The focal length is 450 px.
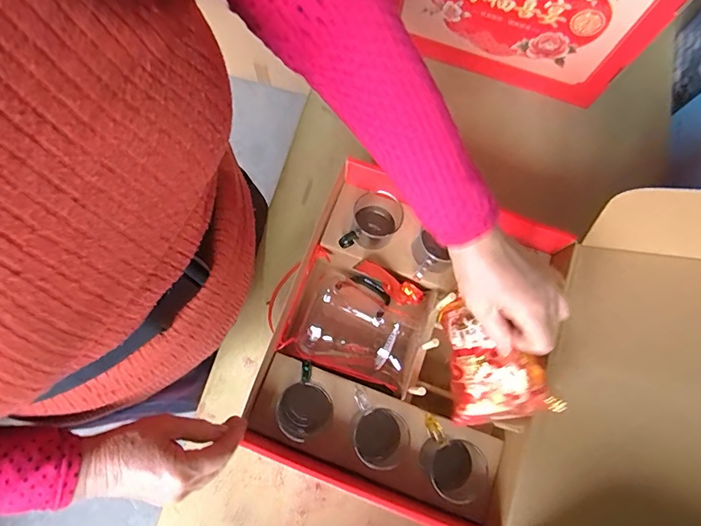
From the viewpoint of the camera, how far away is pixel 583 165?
0.669 meters

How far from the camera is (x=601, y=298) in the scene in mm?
499

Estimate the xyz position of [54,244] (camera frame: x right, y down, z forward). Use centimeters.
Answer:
(-13.2, -0.8, 19.1)

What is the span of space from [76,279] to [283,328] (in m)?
0.337

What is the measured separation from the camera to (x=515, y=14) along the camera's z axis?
1.896 ft

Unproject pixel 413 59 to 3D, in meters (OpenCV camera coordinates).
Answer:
(0.047, -0.154, 0.343)

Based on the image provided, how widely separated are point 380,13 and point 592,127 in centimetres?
49.1

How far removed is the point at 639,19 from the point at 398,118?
38.5 cm

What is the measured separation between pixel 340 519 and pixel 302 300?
263 millimetres

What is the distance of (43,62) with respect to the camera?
0.160m

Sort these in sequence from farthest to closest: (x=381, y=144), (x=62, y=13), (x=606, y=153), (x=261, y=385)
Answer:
(x=606, y=153) > (x=261, y=385) > (x=381, y=144) > (x=62, y=13)

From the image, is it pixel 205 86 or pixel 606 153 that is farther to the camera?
pixel 606 153

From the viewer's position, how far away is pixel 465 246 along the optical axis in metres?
0.396

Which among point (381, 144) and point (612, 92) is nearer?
point (381, 144)

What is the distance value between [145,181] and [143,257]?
4.5 centimetres

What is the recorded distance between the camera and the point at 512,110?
696 millimetres

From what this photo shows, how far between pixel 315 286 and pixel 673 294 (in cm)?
37.1

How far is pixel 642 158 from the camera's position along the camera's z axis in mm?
661

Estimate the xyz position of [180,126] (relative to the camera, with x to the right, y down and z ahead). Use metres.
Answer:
(-0.087, -0.069, 0.223)

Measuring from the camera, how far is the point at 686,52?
0.672 metres

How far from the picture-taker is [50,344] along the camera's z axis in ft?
0.687

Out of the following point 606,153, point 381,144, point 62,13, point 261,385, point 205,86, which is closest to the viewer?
point 62,13

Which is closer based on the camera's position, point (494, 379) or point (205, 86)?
point (205, 86)
